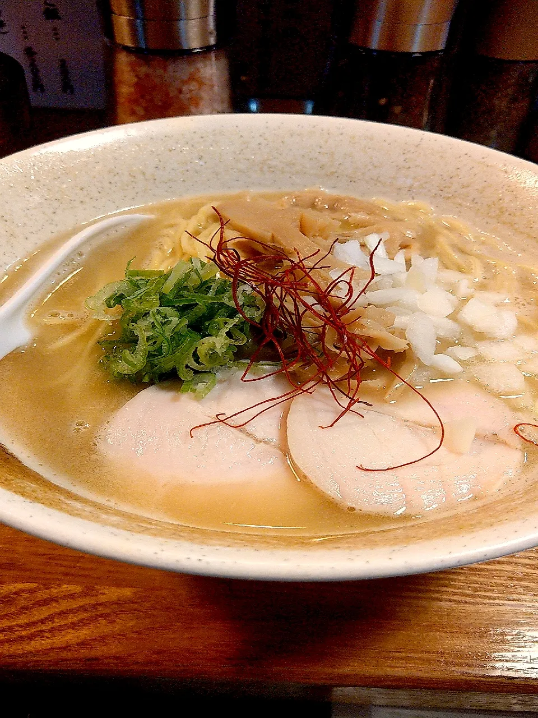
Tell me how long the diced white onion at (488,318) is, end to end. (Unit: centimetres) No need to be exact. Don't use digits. Two centimetres
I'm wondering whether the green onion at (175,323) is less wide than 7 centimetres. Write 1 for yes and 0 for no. 1
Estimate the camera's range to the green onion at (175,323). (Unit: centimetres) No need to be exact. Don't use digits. Twenty-one centimetres
